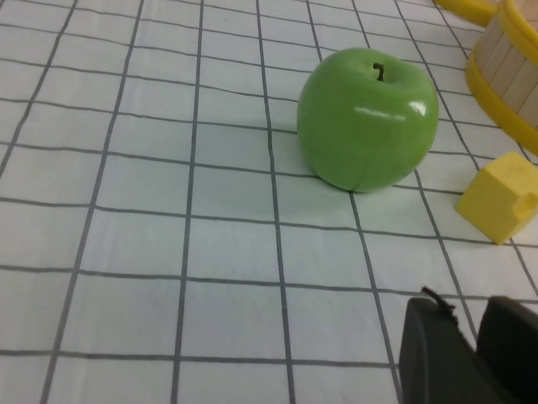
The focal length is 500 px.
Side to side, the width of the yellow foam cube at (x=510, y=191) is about 0.038 m.
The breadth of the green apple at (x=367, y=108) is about 0.075 m.
